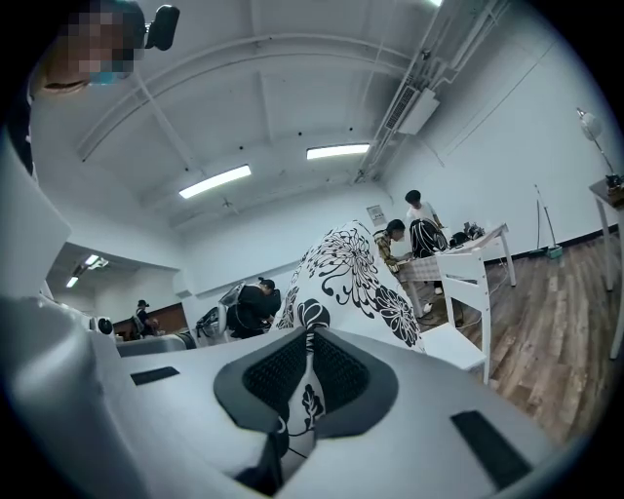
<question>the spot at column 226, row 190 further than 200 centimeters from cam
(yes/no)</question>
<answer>yes</answer>
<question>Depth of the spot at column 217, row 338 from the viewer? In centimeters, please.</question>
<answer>220.7 centimeters</answer>
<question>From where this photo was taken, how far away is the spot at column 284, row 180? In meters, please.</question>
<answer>3.135 meters</answer>
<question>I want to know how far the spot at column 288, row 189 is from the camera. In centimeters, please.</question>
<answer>323.0 centimeters</answer>
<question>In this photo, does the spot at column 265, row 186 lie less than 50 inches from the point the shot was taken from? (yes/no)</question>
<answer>no</answer>
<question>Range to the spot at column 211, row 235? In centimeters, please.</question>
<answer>303.4 centimeters</answer>
